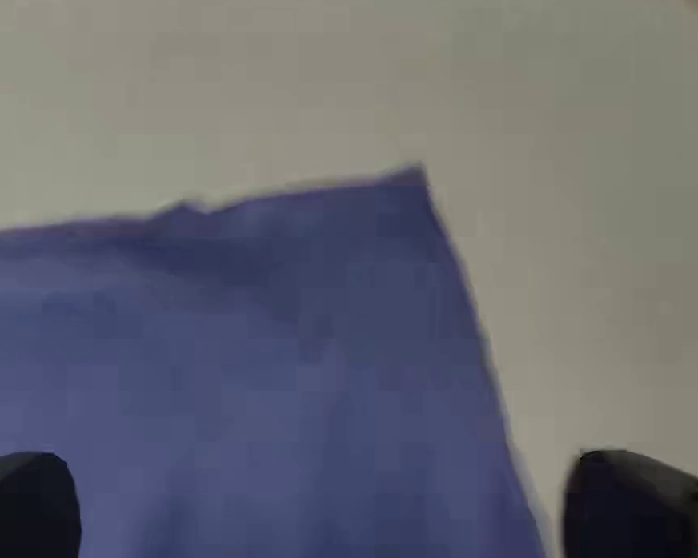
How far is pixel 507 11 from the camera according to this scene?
0.405 meters

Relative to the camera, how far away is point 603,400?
0.188 meters

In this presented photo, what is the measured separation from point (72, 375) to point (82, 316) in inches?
1.19

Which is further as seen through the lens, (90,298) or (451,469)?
(90,298)

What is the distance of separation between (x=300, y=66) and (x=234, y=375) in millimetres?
236

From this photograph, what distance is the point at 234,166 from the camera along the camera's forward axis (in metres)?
0.249

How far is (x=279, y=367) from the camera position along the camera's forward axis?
0.187 meters

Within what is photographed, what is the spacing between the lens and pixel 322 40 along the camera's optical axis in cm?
33.4

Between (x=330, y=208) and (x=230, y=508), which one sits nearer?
(x=230, y=508)

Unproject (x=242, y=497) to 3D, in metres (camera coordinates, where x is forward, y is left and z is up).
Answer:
(0.156, 0.039, -0.083)

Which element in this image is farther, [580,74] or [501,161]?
[580,74]

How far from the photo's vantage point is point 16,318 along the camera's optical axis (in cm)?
18.4

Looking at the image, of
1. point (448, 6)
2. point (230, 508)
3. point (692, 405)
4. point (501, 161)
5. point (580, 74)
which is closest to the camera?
point (230, 508)

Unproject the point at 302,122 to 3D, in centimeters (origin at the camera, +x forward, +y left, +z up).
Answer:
(27.4, 2.9, 9.9)

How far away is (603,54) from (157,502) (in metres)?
0.506

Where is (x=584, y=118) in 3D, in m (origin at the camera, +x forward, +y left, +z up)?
(0.307, -0.184, 0.120)

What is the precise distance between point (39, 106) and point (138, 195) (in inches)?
5.83

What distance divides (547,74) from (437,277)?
245 millimetres

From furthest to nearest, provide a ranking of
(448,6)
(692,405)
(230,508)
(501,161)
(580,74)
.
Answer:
(448,6)
(580,74)
(501,161)
(692,405)
(230,508)

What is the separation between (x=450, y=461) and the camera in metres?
0.171

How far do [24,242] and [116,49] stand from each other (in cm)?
20.9

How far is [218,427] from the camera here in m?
0.170

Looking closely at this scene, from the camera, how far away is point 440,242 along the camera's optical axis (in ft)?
0.751
